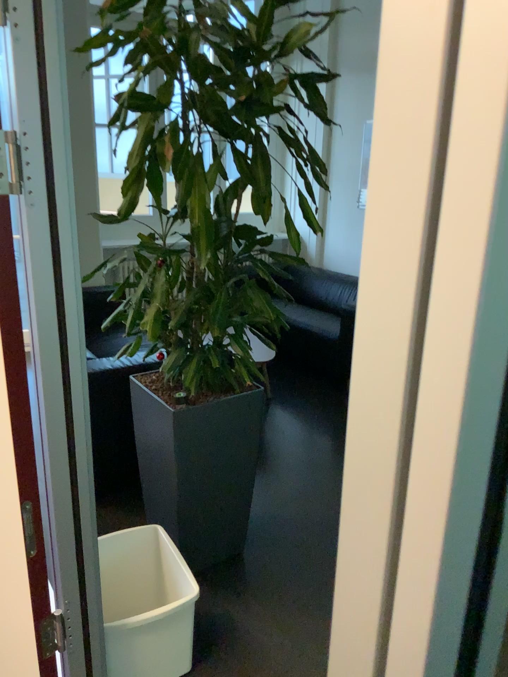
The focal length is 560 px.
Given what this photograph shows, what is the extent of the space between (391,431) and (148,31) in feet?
5.77

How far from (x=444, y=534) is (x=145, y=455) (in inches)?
79.3

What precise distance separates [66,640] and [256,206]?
1366 millimetres

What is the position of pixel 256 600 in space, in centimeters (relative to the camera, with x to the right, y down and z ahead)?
(1, 100, 208)

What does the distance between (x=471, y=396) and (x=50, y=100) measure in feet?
3.39

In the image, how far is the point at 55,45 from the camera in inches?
41.9

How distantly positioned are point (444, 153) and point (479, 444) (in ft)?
0.56

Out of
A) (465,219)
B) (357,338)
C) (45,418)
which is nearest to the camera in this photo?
(465,219)

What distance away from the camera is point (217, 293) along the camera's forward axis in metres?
1.95

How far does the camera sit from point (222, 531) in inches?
88.8

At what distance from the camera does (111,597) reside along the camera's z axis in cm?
189

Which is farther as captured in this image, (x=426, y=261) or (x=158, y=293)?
(x=158, y=293)

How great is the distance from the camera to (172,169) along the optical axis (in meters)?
1.71

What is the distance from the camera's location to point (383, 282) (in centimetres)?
37

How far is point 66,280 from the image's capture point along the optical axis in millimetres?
1198

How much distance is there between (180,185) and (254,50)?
1.64 ft

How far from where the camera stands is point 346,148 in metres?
4.98

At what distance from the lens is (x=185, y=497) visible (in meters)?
2.09

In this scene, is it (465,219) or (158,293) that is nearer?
(465,219)

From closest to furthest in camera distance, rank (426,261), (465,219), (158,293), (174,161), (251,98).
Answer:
(465,219) → (426,261) → (174,161) → (251,98) → (158,293)

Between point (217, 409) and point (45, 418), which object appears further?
point (217, 409)

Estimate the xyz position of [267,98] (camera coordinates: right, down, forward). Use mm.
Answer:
(46, -753, 1809)

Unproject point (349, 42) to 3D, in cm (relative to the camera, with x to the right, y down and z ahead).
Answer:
(81, -242, 470)
